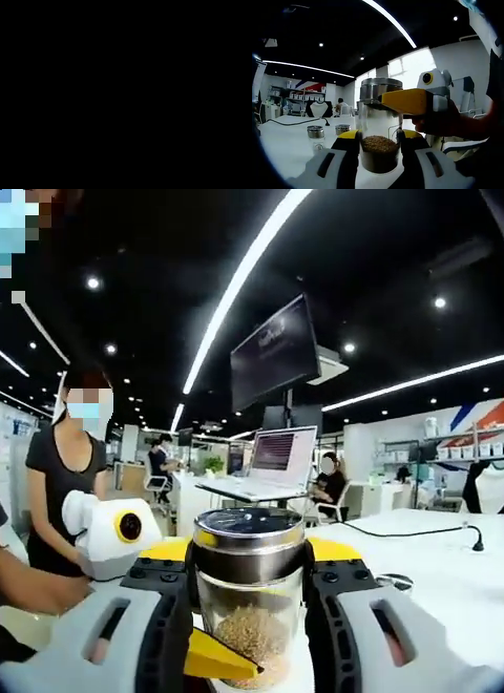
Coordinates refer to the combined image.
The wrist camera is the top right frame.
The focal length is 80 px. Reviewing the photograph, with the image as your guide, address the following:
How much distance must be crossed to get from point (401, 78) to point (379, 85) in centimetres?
277.6

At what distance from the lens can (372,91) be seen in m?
0.087

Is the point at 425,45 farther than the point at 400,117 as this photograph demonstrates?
Yes

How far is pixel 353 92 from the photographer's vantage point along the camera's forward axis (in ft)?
15.056

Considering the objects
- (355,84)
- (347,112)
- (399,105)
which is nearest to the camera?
(399,105)

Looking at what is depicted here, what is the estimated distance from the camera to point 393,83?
9.1 cm

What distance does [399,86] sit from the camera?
0.319 feet

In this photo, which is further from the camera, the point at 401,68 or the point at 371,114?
the point at 401,68

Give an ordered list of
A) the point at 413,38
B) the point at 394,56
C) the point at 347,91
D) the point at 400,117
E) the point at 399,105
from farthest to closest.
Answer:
the point at 347,91
the point at 394,56
the point at 413,38
the point at 400,117
the point at 399,105

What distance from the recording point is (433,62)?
1990 mm

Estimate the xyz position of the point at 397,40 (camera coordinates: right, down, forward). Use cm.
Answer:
(52.1, -173.5, 220.8)

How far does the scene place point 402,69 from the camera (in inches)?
106.86

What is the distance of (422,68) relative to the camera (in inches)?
88.31

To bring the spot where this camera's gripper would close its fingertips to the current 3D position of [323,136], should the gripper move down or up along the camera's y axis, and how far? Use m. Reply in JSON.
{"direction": "down", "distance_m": 0.044}

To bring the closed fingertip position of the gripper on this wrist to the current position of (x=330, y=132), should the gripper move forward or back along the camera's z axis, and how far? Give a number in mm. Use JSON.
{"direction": "forward", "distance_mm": 235}

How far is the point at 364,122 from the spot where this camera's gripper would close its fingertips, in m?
0.042

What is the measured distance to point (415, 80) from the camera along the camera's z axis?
2369 mm

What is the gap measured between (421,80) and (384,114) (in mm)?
131

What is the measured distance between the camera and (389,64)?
3124 mm

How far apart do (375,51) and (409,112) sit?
3158mm

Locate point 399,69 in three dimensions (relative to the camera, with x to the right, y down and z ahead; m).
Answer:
(0.650, -0.879, 2.813)

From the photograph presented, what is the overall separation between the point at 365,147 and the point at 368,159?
19mm

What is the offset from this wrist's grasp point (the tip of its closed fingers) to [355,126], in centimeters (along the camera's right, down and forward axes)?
(-19.3, 19.4, 44.7)

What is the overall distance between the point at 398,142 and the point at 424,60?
2745 millimetres

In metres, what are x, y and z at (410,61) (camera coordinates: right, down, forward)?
(1.019, -1.117, 2.525)

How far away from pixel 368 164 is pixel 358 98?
428.1 centimetres

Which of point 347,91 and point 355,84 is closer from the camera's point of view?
point 355,84
